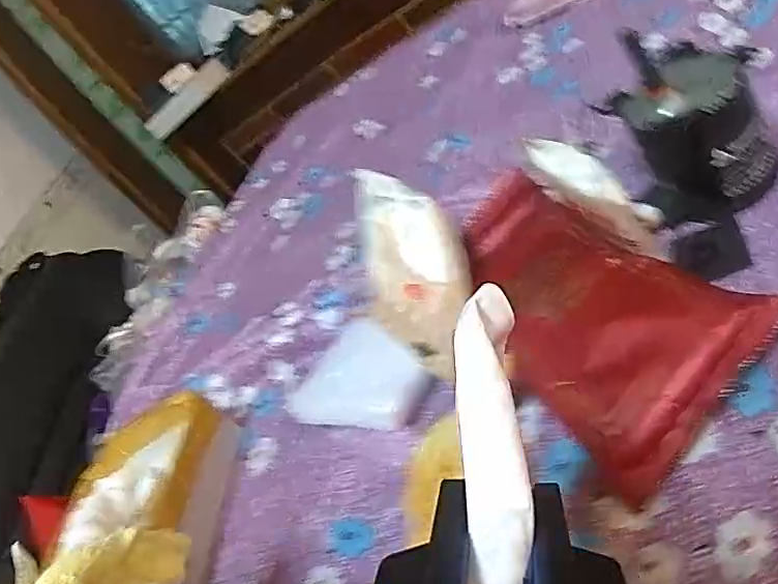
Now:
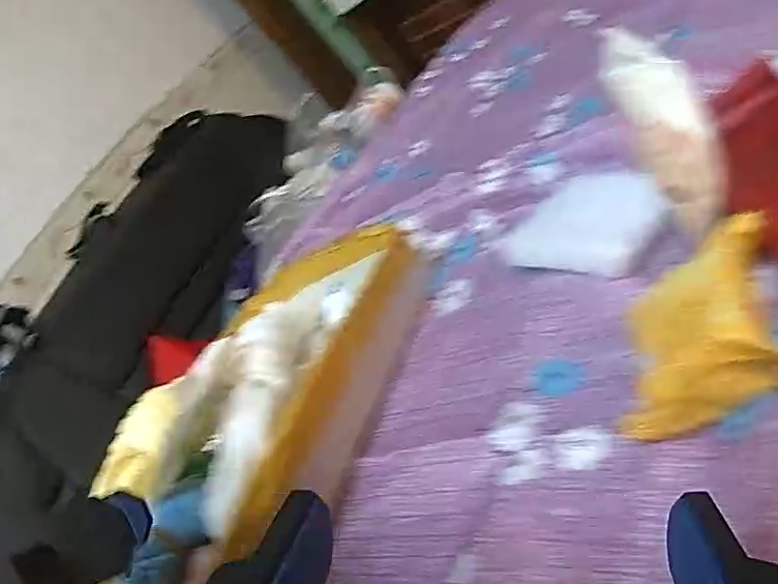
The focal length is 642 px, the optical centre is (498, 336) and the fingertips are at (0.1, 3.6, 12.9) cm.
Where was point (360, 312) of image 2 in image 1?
[169, 490]
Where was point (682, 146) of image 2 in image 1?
[415, 304]
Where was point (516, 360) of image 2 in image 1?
[316, 522]
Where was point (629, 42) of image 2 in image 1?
[381, 180]
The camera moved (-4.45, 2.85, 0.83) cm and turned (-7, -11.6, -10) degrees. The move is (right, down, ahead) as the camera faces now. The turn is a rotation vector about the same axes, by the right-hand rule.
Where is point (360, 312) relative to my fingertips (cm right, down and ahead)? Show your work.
Same point in image 1: (169, 490)
Lens distortion: too large to triangulate
Estimated depth ≈ 32.3 cm
Right of the camera ≈ -7.1 cm
Down from the camera ≈ -1.2 cm
From the fingertips = (right, down, depth) - fingertips = (-7.1, -1.2, 32.3) - (0.1, 3.6, 12.9) = (-7.2, -4.8, 19.4) cm
Between the fingers? no
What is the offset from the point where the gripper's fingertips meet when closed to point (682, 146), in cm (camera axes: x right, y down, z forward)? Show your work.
Same point in image 1: (415, 304)
Lens distortion: too large to triangulate
Estimated depth ≈ 22.6 cm
Right of the camera ≈ 6.9 cm
Down from the camera ≈ -7.1 cm
From the fingertips = (right, down, depth) - fingertips = (6.9, -7.1, 22.6) - (0.1, 3.6, 12.9) = (6.8, -10.7, 9.7) cm
Between the fingers? no
